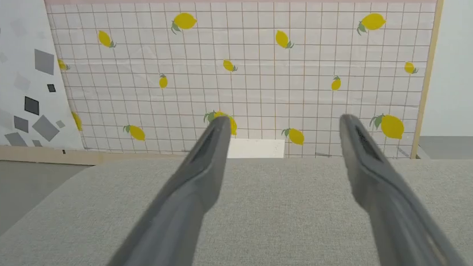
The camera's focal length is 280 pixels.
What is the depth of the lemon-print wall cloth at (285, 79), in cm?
99.5
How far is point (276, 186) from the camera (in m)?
0.431
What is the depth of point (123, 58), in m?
0.983
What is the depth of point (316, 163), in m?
0.494
